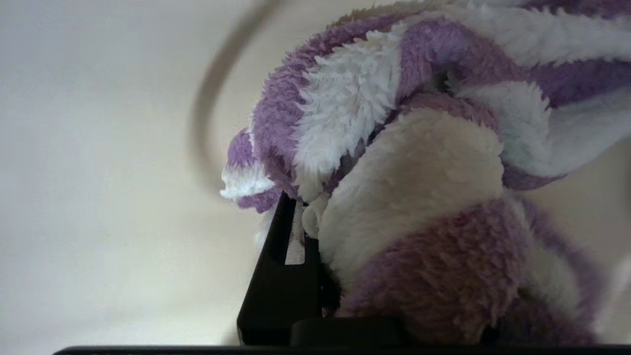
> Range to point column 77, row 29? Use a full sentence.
Point column 77, row 29 has a depth from the camera of 13 centimeters.
